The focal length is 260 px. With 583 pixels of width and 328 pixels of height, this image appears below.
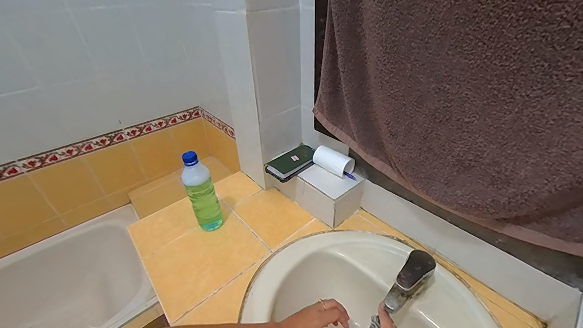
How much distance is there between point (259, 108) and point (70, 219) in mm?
1370

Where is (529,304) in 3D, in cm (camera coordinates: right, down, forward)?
(46.1, 27.2, 49.9)

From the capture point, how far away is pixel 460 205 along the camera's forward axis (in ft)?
1.432

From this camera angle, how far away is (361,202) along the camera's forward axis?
2.399 ft

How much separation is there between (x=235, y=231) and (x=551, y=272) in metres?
0.656

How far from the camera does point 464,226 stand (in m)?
0.527

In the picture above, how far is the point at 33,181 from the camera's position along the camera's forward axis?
1.232m

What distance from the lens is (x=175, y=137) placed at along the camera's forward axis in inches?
59.59

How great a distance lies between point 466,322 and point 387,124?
1.352 ft

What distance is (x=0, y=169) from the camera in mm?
1140

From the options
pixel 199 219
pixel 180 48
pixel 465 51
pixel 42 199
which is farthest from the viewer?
pixel 42 199

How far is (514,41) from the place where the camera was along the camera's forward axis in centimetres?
32.8

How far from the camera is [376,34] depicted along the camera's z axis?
433 millimetres

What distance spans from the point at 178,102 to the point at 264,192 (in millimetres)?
916

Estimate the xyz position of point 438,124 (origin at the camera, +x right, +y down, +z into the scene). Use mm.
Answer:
(246, -66, 432)

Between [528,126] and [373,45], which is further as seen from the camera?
[373,45]

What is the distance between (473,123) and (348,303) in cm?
45.2

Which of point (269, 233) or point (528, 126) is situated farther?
point (269, 233)

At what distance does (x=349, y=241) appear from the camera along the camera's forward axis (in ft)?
2.147

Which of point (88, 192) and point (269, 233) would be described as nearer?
point (269, 233)

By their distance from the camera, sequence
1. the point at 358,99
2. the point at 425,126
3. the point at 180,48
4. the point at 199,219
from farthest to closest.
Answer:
the point at 180,48 → the point at 199,219 → the point at 358,99 → the point at 425,126

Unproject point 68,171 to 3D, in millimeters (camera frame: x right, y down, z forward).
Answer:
(-1130, 39, 1304)

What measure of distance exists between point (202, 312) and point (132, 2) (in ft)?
2.678
